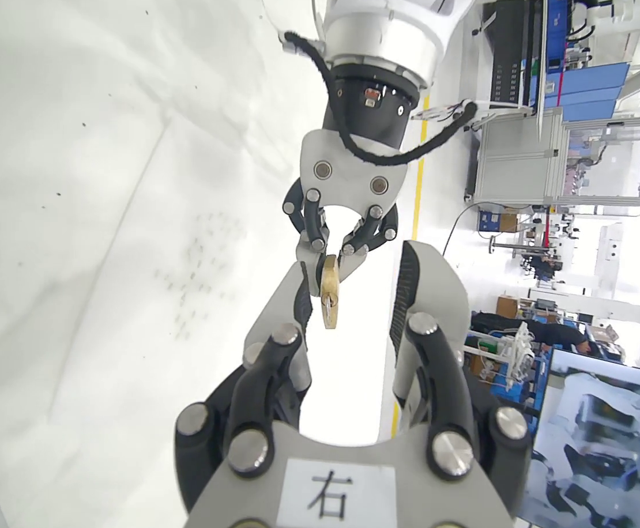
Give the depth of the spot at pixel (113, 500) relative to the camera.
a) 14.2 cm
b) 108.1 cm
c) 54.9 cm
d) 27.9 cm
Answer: d
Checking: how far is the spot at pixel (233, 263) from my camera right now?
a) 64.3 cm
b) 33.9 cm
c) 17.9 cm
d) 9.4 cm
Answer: b
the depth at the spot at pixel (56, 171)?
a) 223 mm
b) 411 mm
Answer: a
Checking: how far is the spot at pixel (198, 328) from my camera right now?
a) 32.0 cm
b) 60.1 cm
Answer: a
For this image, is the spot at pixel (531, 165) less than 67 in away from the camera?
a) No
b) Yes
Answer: a
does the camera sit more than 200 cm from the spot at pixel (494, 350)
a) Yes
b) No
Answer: a
